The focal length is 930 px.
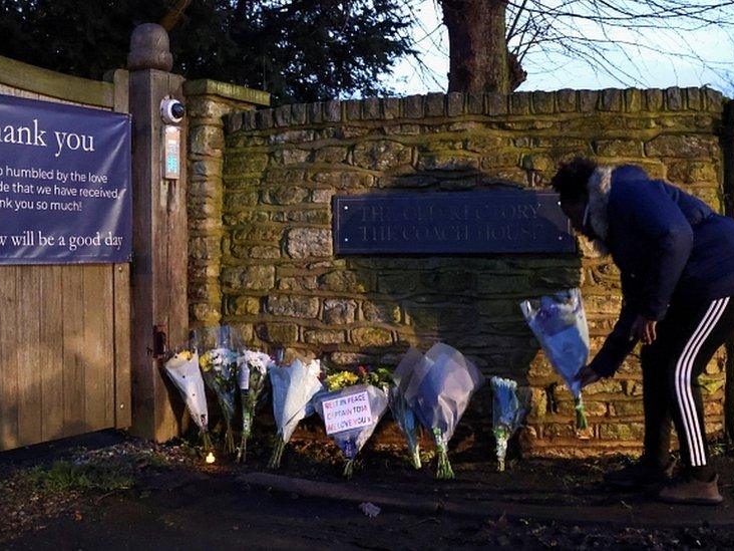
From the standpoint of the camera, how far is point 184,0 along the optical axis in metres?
8.37

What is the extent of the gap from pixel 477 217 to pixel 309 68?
634 cm

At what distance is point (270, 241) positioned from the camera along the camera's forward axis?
235 inches

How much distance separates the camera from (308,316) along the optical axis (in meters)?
5.85

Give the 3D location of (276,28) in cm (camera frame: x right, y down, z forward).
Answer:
(-107, -291, 1099)

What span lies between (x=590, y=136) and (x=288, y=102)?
6.14 metres

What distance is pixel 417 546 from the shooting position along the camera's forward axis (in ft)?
13.4

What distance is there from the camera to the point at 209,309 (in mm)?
5992

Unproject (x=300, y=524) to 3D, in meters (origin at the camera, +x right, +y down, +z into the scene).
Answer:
(-0.31, 1.17, 4.39)

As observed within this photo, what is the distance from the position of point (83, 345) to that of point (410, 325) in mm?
1935

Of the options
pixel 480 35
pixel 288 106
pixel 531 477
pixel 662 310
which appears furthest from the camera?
pixel 480 35

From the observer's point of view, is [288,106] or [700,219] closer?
[700,219]

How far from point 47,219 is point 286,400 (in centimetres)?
168

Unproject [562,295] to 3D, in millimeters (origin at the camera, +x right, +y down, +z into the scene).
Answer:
(1100, 113, 5238)

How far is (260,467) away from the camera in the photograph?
17.6ft

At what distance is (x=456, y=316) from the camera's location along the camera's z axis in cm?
552

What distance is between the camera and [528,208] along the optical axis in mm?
5393

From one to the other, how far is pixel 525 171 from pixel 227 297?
2.09m

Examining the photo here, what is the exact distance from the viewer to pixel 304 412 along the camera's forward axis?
17.6 ft

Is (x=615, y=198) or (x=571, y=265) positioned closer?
(x=615, y=198)

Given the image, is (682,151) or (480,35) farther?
(480,35)

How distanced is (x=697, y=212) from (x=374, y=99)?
214cm

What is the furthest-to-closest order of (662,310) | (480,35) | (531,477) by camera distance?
(480,35)
(531,477)
(662,310)
